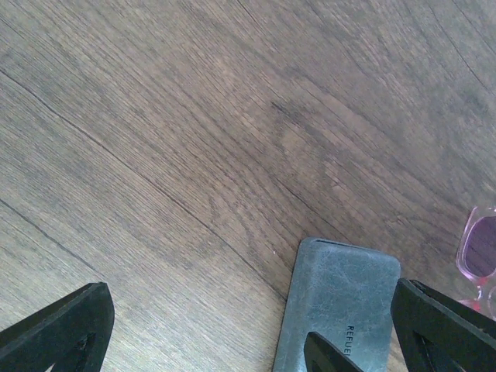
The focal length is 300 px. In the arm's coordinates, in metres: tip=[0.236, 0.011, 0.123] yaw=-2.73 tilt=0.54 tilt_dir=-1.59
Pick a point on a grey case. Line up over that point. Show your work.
Grey case: pixel (343, 283)
Going straight down, the gripper lands at: (211, 249)
Error right in the picture ≈ 0.079 m
Error up in the picture ≈ -0.020 m
Picture right, in the arm's axes = (cos(yaw), sin(yaw)) = (cos(-2.73), sin(-2.73)) = (-0.916, -0.400)
Picture up, in the arm's axes = (-sin(yaw), cos(yaw)) = (0.400, -0.916)
Move = error right · picture right + error up · picture up = 0.079 · (-0.916, -0.400) + (-0.020) · (0.400, -0.916) = (-0.080, -0.013) m
New position = tip + move = (0.236, 0.011) + (-0.080, -0.013) = (0.156, -0.002) m
Distance to move = √((-0.080)² + (-0.013)²) = 0.081 m
Already lined up (within 0.02 m)? 0.081 ≥ 0.02, so no
